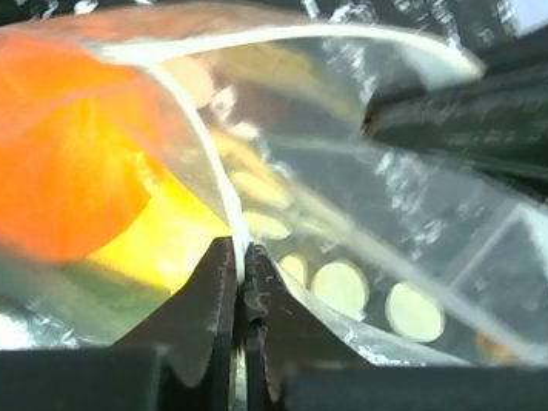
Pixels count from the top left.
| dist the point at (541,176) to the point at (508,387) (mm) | 126 |
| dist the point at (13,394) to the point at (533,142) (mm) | 129 |
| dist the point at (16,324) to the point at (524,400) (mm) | 321 |
